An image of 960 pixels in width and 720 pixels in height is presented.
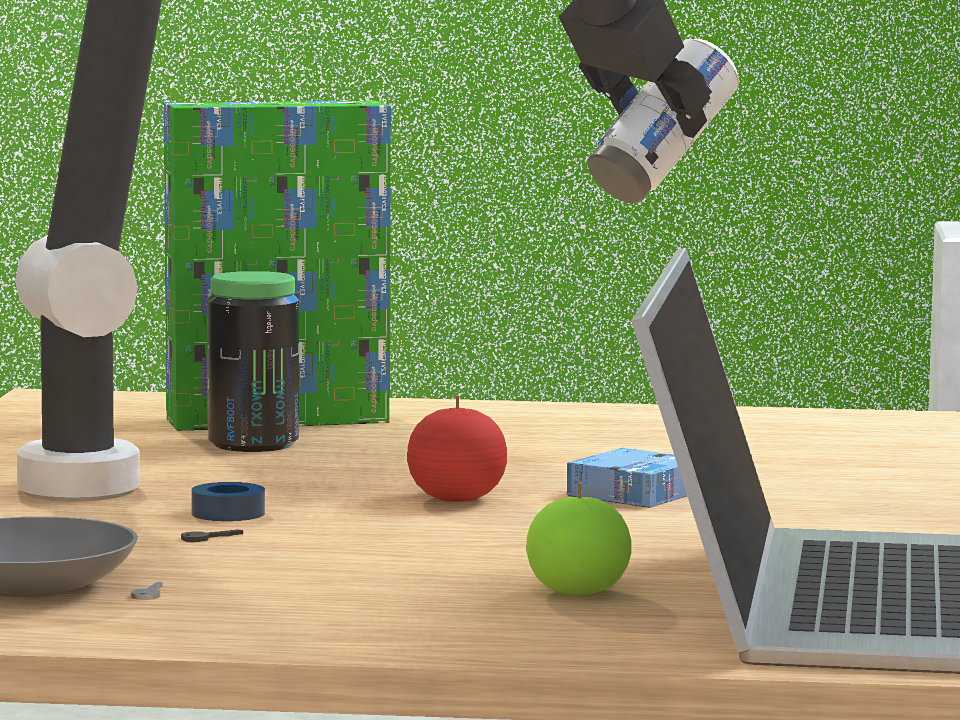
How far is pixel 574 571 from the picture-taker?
1.997 metres

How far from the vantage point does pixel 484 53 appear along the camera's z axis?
5.561 metres

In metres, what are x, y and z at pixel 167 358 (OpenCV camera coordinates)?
(-0.276, -0.001, 2.656)

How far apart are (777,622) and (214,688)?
0.359m

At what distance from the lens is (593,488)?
2341 millimetres

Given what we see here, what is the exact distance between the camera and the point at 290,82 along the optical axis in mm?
5428

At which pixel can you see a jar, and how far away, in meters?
(253, 361), 2.509 meters

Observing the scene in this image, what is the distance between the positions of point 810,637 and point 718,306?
3967 mm

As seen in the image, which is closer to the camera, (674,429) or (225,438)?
(674,429)

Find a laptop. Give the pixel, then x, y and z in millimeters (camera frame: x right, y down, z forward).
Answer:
(787, 570), at (210, 144, 2054)

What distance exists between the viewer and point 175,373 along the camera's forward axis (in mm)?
2614

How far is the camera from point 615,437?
8.552 ft

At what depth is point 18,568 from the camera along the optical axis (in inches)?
77.50

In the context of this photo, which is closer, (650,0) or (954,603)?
(954,603)

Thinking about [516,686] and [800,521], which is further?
[800,521]

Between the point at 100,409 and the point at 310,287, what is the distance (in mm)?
345

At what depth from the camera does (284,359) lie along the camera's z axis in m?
2.521

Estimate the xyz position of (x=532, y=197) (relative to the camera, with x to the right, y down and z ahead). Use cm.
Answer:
(9.9, -30.5, 564.0)

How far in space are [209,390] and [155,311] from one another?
2.885 m
